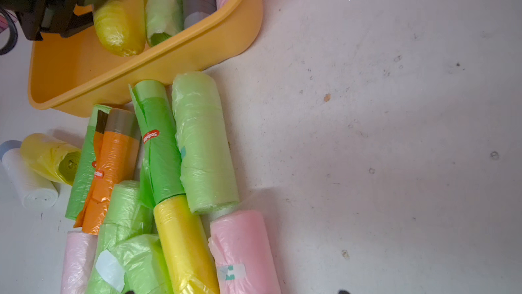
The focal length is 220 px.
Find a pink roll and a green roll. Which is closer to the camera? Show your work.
Pink roll: at (248, 270), depth ~ 18.1 cm
Green roll: at (162, 12), depth ~ 25.8 cm
Depths: 18.1 < 25.8
Closer: pink roll
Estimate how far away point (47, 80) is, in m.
0.35
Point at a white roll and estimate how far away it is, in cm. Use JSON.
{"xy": [28, 181], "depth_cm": 35.0}
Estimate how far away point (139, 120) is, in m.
0.27
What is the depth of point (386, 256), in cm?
17.9
